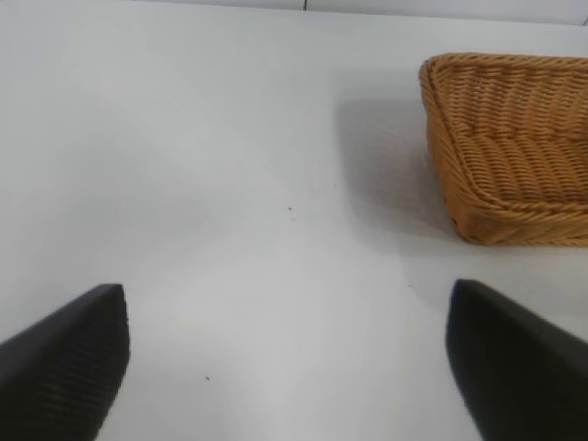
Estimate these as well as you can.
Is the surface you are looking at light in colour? Yes, the surface is white.
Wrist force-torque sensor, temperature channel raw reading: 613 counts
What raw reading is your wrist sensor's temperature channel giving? It is giving a raw reading of 613 counts.
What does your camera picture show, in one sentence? It shows a mostly empty white surface with a brown woven container at the right and dark, blurry shapes in the two lower corners.
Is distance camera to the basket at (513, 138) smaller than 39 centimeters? no
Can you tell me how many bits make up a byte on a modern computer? Eight bits
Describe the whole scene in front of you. A brown woven basket sits on a plain white surface at the right, partly cut off by the edge of the view. The rest of the surface is almost empty, with only a few tiny dark specks. Two dark, blurry shapes, probably the gripper's fingers, show in the lower corners.
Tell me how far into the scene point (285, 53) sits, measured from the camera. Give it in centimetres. 60.2 centimeters
